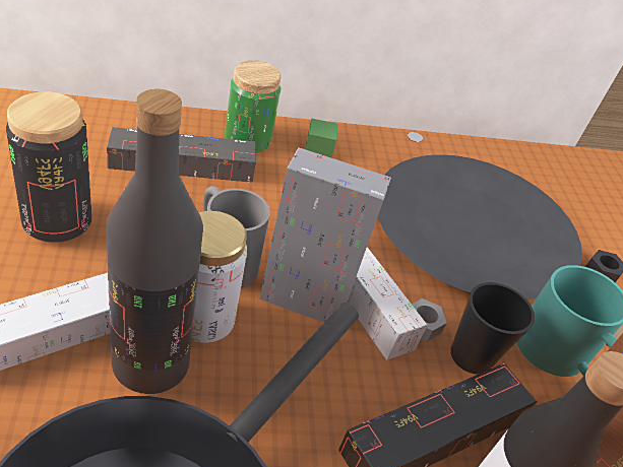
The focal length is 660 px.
camera-nearest of the box @ 36,325 and point 233,187: The box @ 36,325.
point 493,225 or the bottle @ 153,256 in front: The bottle @ 153,256.
depth at the jar @ 253,103: 84 cm.
point 513,322 camera range: 69 cm.
